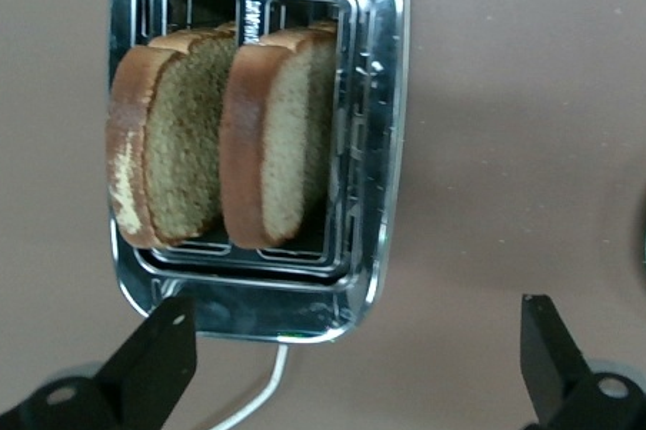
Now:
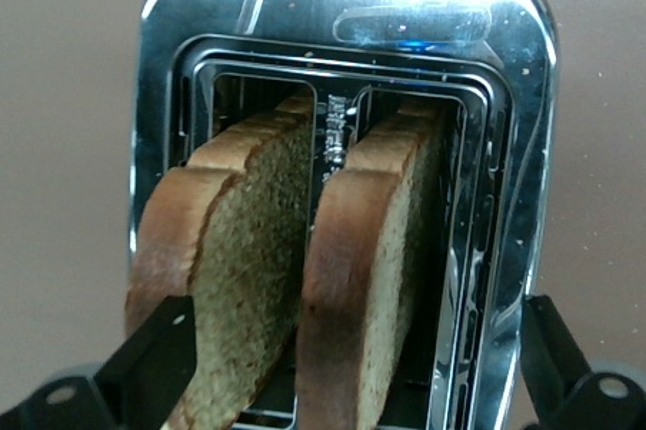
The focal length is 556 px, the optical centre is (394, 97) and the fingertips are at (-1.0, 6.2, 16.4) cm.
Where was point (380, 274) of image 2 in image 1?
[279, 113]
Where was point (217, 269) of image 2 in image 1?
[168, 114]
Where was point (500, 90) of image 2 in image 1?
out of view
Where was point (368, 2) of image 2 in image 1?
out of view
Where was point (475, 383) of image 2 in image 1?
[360, 213]
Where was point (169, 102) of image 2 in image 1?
[134, 9]
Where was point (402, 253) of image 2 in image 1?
[304, 118]
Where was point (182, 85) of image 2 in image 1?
out of view
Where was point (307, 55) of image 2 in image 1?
out of view
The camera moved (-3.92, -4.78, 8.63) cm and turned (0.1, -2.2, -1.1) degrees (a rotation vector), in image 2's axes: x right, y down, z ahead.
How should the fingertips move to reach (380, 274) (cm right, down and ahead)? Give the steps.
In image 1: (279, 113)
Lens distortion: small
Corrected for the turn = (279, 113) rotated by (-0.1, 2.2, 1.1) degrees = (301, 112)
Shift in y = 112 - 274 = -162 px
Pixels from centre = 112 - 97 = 15 px
Depth = (focal length · move down - pixels from centre · move ahead) / shift = (556 · (-4.78) - 15 · 8.63) / (-162) = (-2657.68 - 129.45) / (-162) = -2787.13 / (-162) = 17.2 cm
Right of the camera = (x - centre x) · depth / focal length = (380 - 394) · 17.2 / 556 = -0.4 cm
Down from the camera = (y - centre y) · depth / focal length = (274 - 97) · 17.2 / 556 = 5.5 cm
Offset = (right, down, depth) - fingertips = (-0.4, 5.5, 17.2) - (-1.0, 6.2, 16.4) = (0.6, -0.7, 0.8) cm
Between the fingers? maybe
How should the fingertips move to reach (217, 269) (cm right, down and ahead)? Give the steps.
In image 1: (168, 114)
Lens distortion: small
Corrected for the turn = (168, 114) rotated by (-0.1, 2.2, 1.1) degrees = (192, 111)
Shift in y = 111 - 269 = -158 px
Pixels from centre = 111 - 97 = 14 px
Depth = (focal length · move down - pixels from centre · move ahead) / shift = (556 · (-4.78) - 14 · 8.63) / (-158) = (-2657.68 - 120.82) / (-158) = -2778.5 / (-158) = 17.6 cm
Right of the camera = (x - centre x) · depth / focal length = (217 - 394) · 17.6 / 556 = -5.6 cm
Down from the camera = (y - centre y) · depth / focal length = (269 - 97) · 17.6 / 556 = 5.4 cm
Offset = (right, down, depth) - fingertips = (-5.6, 5.4, 17.6) - (-1.0, 6.2, 16.4) = (-4.6, -0.8, 1.2) cm
Between the fingers? maybe
